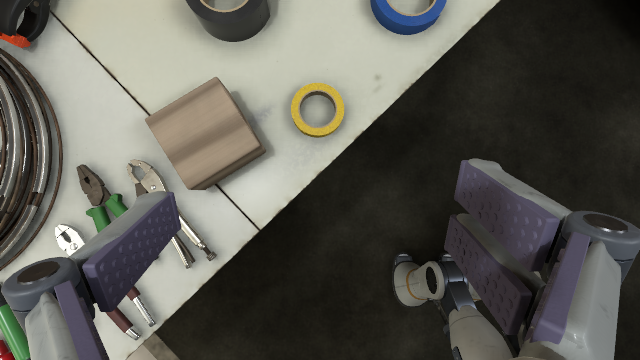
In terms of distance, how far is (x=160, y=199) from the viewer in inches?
4.63

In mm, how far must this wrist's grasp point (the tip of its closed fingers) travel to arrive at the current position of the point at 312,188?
1013

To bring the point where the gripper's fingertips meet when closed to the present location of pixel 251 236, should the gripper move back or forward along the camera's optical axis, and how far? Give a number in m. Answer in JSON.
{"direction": "forward", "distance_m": 0.306}

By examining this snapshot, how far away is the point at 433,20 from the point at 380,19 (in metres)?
0.078

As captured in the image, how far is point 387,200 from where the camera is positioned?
3.769 feet

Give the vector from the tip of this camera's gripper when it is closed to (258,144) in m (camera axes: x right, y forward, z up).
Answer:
(-0.079, 0.253, 0.059)

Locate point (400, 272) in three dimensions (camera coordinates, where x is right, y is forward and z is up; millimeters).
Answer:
(279, 1015, -320)

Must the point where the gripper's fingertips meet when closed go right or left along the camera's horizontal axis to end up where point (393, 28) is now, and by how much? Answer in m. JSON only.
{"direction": "right", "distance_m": 0.114}

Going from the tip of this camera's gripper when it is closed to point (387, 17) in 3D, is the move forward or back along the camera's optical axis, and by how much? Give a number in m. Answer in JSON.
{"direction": "forward", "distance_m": 0.304}

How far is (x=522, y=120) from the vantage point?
1.181 metres

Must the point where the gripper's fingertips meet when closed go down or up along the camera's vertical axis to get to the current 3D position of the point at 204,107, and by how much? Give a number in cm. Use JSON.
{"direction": "up", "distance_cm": 10.7}

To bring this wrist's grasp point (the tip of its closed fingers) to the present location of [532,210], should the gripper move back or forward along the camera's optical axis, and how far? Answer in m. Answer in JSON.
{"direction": "back", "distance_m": 0.047}

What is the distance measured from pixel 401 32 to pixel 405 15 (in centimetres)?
2.4

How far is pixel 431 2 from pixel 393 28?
0.073 metres

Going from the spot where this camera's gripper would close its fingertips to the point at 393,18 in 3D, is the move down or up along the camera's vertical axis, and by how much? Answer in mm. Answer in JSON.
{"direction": "up", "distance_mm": 251}

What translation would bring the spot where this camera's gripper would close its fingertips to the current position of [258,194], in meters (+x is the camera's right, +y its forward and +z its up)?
(-0.090, 0.309, -0.009)

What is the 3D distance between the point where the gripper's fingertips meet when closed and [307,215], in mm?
1015

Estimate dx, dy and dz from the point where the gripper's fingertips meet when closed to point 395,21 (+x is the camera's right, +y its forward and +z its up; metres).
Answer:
(0.113, 0.303, 0.246)

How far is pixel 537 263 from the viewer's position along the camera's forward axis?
0.084 m

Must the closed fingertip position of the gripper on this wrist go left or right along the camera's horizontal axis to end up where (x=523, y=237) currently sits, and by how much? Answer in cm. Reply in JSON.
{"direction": "right", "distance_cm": 6.2}
